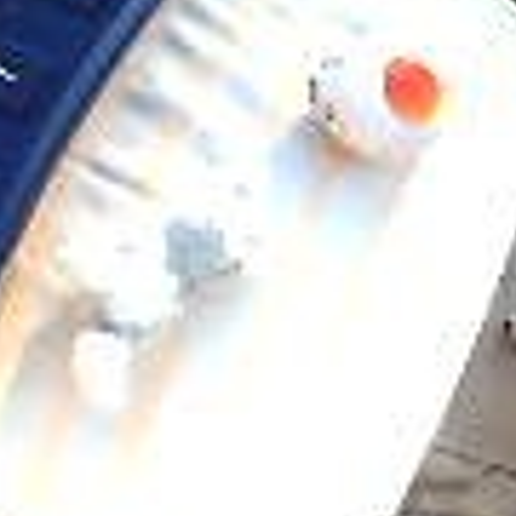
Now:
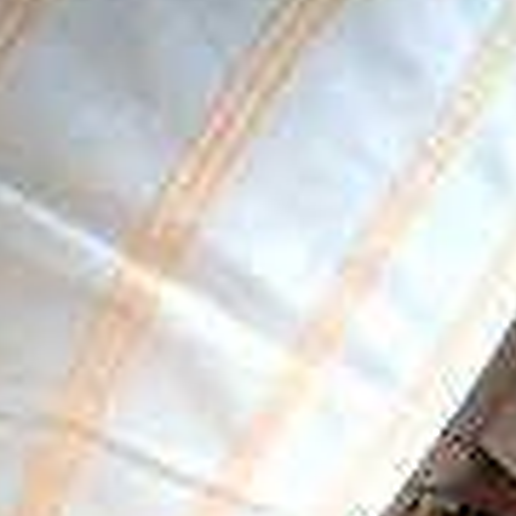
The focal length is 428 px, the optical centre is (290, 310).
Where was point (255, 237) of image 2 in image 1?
[372, 293]
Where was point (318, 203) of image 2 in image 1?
[390, 280]
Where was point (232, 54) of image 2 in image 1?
[360, 237]
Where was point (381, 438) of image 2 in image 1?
[428, 375]
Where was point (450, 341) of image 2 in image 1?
[450, 329]
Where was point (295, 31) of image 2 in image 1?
[377, 226]
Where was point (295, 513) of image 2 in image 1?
[396, 413]
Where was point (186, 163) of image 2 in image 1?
[351, 272]
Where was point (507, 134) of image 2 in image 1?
[457, 241]
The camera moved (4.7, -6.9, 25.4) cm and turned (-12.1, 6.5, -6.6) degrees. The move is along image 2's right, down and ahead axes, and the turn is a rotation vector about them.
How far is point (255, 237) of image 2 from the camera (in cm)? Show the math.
Match in image 1: (372, 293)
Lens distortion: small
Without the rotation = (372, 293) rotated by (12.1, -6.5, 6.6) degrees = (331, 208)
Parallax in x = 331 - 255 = 76 px
Pixels from centre = 331 - 290 = 41 px
Depth = (focal length * move right - pixels from centre * move ahead) / parallax = (428 * 4.7 - 41 * 25.4) / 76 = (2011.6 - 1041.4) / 76 = 970.2 / 76 = 12.8 cm
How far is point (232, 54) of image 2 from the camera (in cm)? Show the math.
Match in image 1: (360, 237)
Lens distortion: too large to triangulate
Depth by eye: about 10.1 cm
